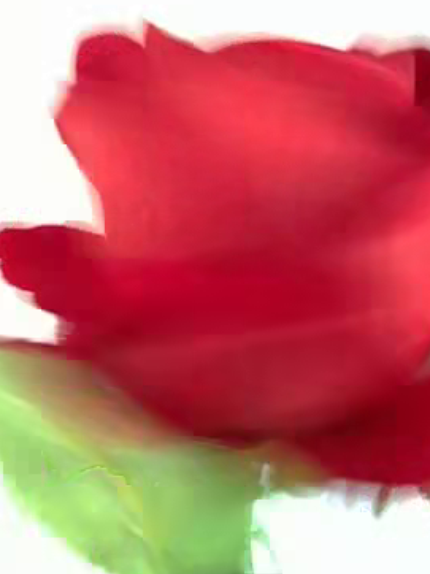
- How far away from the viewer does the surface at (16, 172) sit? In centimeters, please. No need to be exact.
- 28 centimeters
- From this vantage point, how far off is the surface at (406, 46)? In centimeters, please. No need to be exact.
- 30 centimeters
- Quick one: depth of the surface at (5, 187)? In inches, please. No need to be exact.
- 11 inches
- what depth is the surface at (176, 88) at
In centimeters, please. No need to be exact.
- 23 centimeters
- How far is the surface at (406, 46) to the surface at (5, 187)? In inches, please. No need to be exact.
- 8 inches
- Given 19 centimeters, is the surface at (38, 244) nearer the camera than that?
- No
